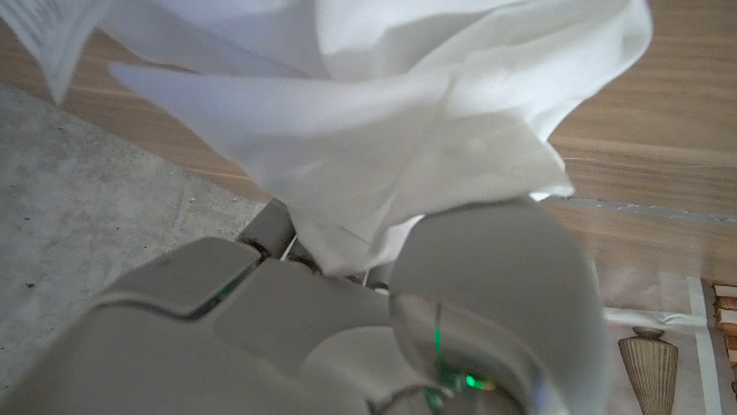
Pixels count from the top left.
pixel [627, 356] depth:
402 millimetres.
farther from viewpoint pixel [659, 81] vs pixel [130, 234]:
Pixel [130, 234].
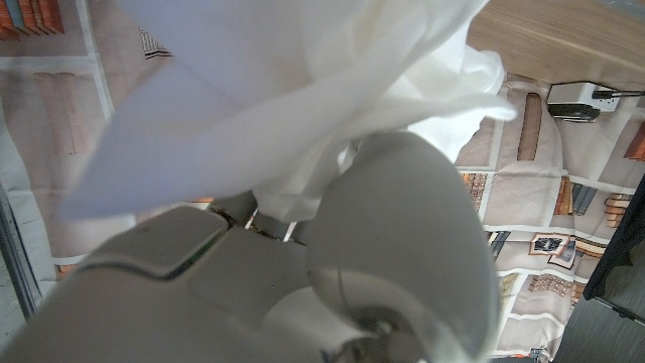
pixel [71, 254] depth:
486 millimetres.
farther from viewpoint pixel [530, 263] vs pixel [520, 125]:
Pixel [530, 263].
